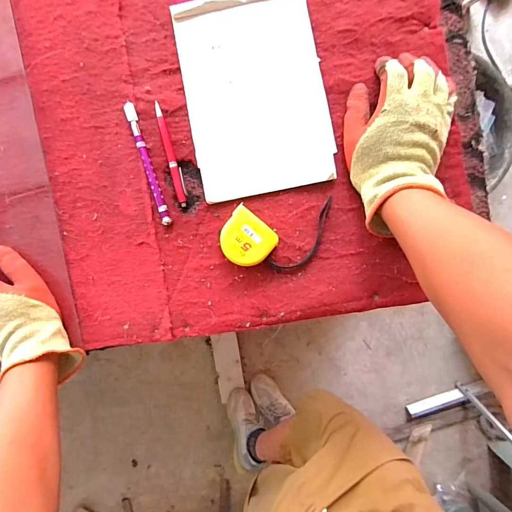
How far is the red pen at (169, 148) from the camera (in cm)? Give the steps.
Edges: (157, 101), (185, 208)
Physical span parallel to the image plane: about 15.0 cm
Apparent span = sqrt((185 - 157)^2 + (208 - 101)^2) = 111 px
Focal length: about 330 px
Depth = focal length * physical span / apparent span = 330 * 15.0 / 111 = 44.6 cm
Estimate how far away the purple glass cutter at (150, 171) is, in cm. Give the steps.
Edges: (126, 102), (167, 226)
Physical span parallel to the image plane: about 17.6 cm
Apparent span = sqrt((167 - 126)^2 + (226 - 102)^2) = 131 px
Depth = focal length * physical span / apparent span = 330 * 17.6 / 131 = 44.3 cm
